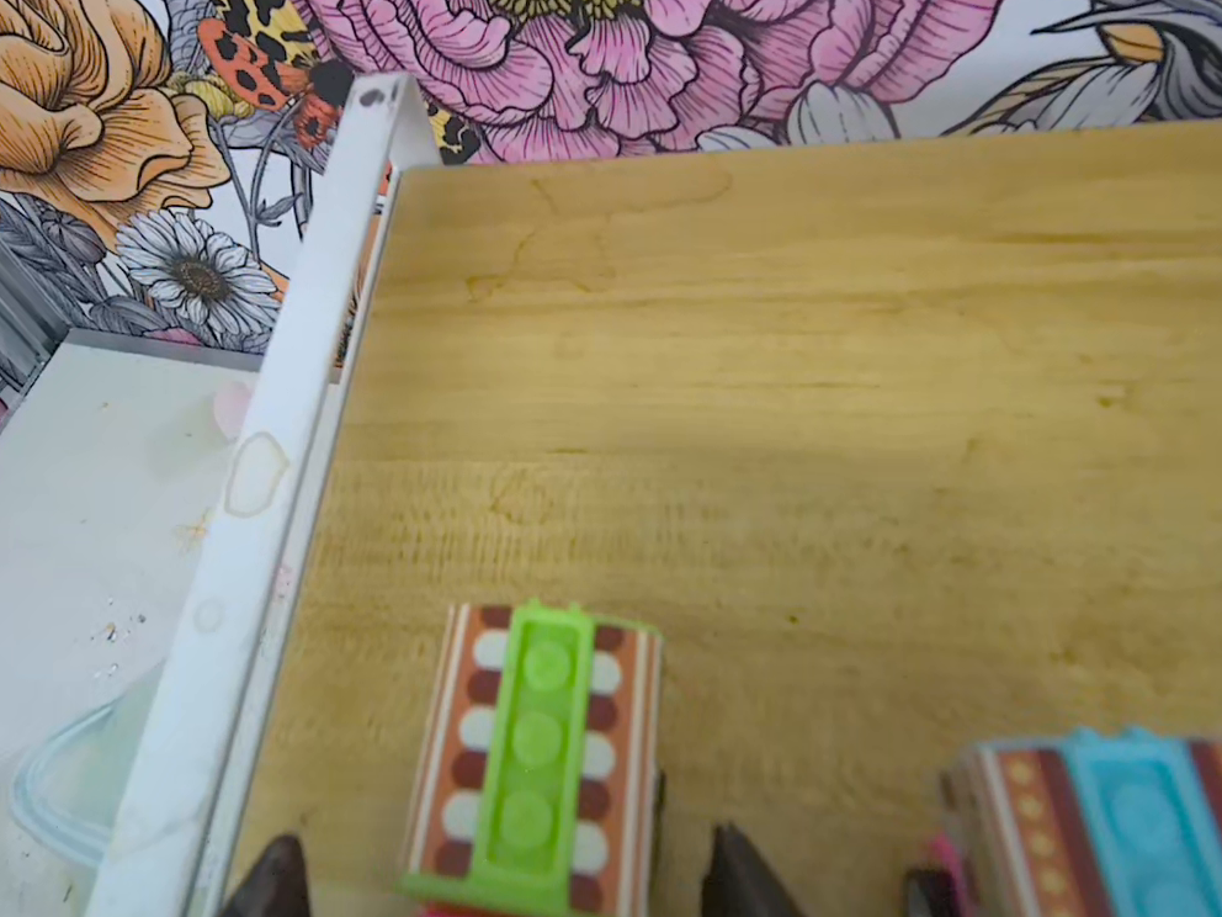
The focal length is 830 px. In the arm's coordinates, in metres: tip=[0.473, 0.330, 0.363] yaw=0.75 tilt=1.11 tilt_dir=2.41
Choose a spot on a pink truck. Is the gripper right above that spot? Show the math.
Pink truck: pixel (527, 839)
Where the gripper would land: (495, 877)
Error right in the picture ≈ 0.006 m
Error up in the picture ≈ 0.000 m
Picture right, in the arm's axes = (cos(yaw), sin(yaw)) = (cos(0.75), sin(0.75)) = (0.732, 0.682)
Picture up, in the arm's axes = (-sin(yaw), cos(yaw)) = (-0.682, 0.732)
Move = error right × picture right + error up × picture up = 0.006 × (0.732, 0.682) + 0.000 × (-0.682, 0.732) = (0.004, 0.004) m
New position = tip + move = (0.473, 0.330) + (0.004, 0.004) = (0.477, 0.334) m
Length of the move = √(0.004² + 0.004²) = 0.006 m
Lined up (within 0.02 m)? 0.006 < 0.02, so yes
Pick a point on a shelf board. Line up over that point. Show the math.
Shelf board: pixel (1008, 414)
Where the gripper would land: (495, 877)
Error right in the picture ≈ 0.081 m
Error up in the picture ≈ 0.062 m
Picture right, in the arm's axes = (cos(yaw), sin(yaw)) = (cos(0.75), sin(0.75)) = (0.732, 0.682)
Picture up, in the arm's axes = (-sin(yaw), cos(yaw)) = (-0.682, 0.732)
Move = error right × picture right + error up × picture up = 0.081 × (0.732, 0.682) + 0.062 × (-0.682, 0.732) = (0.017, 0.101) m
New position = tip + move = (0.473, 0.330) + (0.017, 0.101) = (0.490, 0.431) m
Length of the move = √(0.017² + 0.101²) = 0.102 m
Lined up already (within 0.02 m)? 0.102 ≥ 0.02, so no
